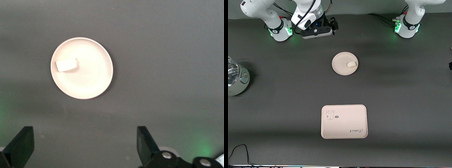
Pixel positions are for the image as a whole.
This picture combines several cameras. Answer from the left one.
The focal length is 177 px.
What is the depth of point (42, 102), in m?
0.626
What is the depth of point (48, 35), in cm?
55.9
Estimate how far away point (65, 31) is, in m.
0.548
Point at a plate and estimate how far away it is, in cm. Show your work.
Position in the image: (88, 74)
Opposite edges: (50, 68), (113, 68)
Size in the image = 113 - 50 = 63 px
Physical size ~ 19.5 cm
Distance from the camera = focal length * physical size / size in the image = 177 * 19.5 / 63 = 54.8 cm
